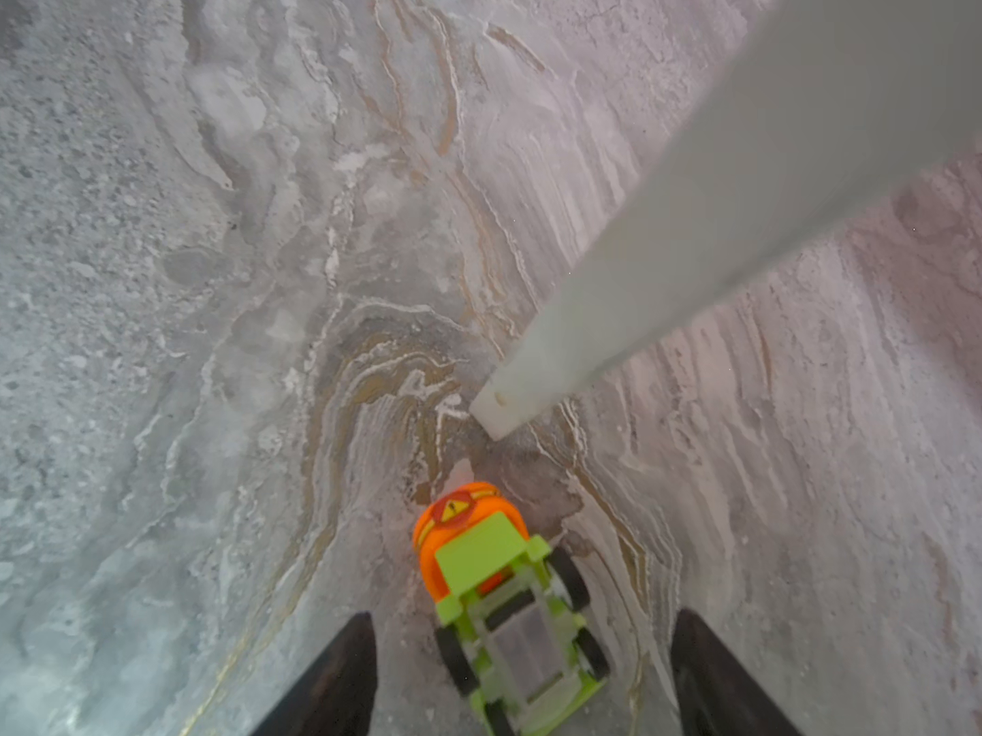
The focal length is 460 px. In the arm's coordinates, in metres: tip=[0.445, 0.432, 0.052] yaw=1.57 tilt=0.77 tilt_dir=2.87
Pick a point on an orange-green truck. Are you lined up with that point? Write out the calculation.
Orange-green truck: pixel (505, 616)
Spot straight below the gripper: (521, 640)
Gap right in the image: about -0.004 m
Gap up in the image: about 0.005 m
Image right, in the arm's axes = (cos(yaw), sin(yaw)) = (cos(1.57), sin(1.57)) = (0.001, 1.000)
Image up, in the arm's axes = (-sin(yaw), cos(yaw)) = (-1.000, 0.001)
Move = gap right * image right + gap up * image up = -0.004 * (0.001, 1.000) + 0.005 * (-1.000, 0.001) = (-0.005, -0.004) m
Goal = tip + move = (0.445, 0.432) + (-0.005, -0.004) = (0.440, 0.428) m
Distance to move = sqrt((-0.005)^2 + (-0.004)^2) = 0.006 m
Lined up (within 0.02 m)? 0.006 < 0.02, so yes
